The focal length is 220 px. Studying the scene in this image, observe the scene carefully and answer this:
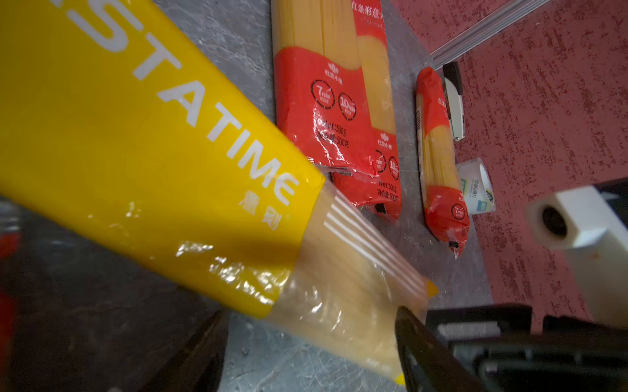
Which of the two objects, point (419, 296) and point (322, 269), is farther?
point (419, 296)

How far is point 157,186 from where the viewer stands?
0.08 metres

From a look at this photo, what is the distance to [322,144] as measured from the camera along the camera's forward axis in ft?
0.50

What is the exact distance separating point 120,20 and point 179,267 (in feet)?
0.28

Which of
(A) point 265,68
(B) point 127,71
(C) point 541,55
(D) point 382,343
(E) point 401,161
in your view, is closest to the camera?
(B) point 127,71

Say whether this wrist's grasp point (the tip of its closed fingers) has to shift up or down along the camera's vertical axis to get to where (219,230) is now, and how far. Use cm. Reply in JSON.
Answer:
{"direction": "up", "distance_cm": 3.7}

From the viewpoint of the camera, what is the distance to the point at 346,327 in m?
0.12

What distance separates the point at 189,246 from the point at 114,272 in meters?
0.03

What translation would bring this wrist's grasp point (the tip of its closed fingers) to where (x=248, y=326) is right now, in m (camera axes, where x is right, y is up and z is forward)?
(-0.032, -0.013, 0.021)

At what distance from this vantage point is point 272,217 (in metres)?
0.10

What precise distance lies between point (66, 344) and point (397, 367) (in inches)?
6.55

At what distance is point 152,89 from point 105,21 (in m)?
0.02

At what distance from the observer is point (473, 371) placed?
103 mm

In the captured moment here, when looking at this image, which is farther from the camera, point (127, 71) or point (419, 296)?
point (419, 296)

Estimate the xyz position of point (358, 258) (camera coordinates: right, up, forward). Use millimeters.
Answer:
(29, -36, 135)

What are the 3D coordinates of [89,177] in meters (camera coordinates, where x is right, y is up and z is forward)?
(-0.068, 0.005, 0.068)

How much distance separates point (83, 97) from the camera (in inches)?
2.77

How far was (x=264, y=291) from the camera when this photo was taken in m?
0.10

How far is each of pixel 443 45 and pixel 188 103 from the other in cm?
72.8

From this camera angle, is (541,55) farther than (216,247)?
Yes

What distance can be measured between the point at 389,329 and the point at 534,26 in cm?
71.3

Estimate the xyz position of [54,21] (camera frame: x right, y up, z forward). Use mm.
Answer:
(-79, 50, 68)

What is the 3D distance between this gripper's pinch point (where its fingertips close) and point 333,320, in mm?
30

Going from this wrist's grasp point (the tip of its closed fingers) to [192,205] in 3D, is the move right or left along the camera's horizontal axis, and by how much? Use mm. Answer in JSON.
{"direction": "left", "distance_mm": 45}

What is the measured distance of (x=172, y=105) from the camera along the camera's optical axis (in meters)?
0.09

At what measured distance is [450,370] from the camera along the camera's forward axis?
0.204 feet

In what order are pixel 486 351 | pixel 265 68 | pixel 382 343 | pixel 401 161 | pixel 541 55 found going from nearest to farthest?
pixel 486 351 < pixel 382 343 < pixel 265 68 < pixel 401 161 < pixel 541 55
